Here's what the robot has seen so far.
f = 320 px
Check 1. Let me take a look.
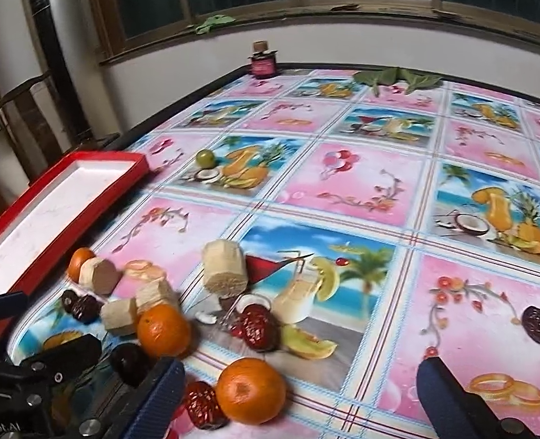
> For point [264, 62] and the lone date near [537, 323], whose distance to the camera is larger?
point [264, 62]
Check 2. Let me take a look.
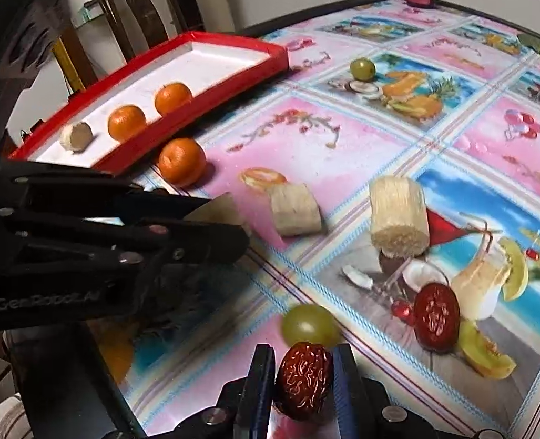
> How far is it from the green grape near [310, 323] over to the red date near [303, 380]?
27 millimeters
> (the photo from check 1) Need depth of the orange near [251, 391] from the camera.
145 millimeters
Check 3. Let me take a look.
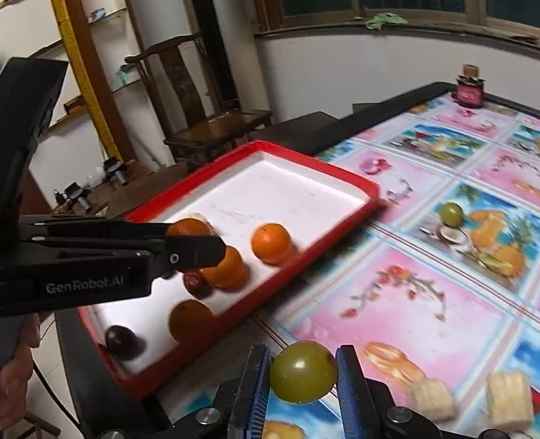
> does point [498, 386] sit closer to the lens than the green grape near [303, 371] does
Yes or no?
no
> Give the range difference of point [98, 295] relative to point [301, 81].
-1826 millimeters
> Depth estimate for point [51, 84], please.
107 millimeters
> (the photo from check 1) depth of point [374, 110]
469 millimeters
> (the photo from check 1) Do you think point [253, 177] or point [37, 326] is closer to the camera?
point [37, 326]
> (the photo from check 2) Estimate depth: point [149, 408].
132 millimeters
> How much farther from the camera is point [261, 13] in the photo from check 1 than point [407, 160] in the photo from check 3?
1002 millimeters
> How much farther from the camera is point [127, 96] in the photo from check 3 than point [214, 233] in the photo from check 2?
1679 millimeters
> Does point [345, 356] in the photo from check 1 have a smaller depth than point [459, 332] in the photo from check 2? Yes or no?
no
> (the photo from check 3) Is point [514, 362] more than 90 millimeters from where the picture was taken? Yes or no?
yes
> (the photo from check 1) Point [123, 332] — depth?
208 millimeters
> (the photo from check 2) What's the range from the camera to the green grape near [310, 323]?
124 millimeters
